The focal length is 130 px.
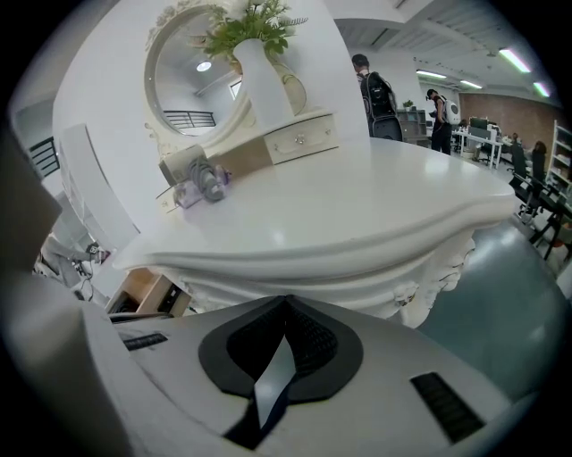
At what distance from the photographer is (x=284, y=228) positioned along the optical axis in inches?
4.07

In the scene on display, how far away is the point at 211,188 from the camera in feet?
0.687

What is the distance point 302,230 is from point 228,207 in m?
0.118

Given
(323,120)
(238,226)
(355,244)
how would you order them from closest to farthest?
(355,244) < (238,226) < (323,120)

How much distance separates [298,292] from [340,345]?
0.057 metres

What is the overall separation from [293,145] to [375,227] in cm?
29.1

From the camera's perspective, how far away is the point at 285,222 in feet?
0.352

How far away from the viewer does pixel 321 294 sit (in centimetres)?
9.9

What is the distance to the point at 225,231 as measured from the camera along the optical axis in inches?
4.88

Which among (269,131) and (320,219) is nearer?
(320,219)

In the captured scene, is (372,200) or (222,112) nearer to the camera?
(372,200)

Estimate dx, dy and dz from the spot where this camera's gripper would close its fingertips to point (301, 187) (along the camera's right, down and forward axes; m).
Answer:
(0.024, -0.095, 0.033)

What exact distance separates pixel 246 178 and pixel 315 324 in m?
0.294

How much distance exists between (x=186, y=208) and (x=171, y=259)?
0.217m

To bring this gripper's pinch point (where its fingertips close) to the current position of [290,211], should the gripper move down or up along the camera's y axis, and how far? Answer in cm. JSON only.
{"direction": "up", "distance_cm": 6.6}

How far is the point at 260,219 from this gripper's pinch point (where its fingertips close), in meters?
0.064

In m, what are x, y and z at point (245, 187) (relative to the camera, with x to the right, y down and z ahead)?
(-0.069, -0.067, 0.219)

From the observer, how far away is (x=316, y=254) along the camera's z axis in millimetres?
68

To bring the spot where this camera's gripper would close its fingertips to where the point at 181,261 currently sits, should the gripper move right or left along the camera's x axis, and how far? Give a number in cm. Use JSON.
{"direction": "left", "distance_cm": 10.8}

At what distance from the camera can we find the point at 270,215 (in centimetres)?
11.9

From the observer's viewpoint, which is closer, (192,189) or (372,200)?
(372,200)

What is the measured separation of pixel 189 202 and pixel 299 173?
285mm

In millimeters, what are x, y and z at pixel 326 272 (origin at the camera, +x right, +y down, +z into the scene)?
(21, 24, 67)

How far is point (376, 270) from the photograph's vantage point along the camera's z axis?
67 millimetres

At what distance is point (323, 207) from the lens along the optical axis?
0.106m

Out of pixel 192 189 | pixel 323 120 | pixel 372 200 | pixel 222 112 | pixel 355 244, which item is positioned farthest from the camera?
pixel 222 112

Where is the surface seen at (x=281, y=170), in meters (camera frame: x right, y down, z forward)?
(-0.007, -0.106, 0.238)
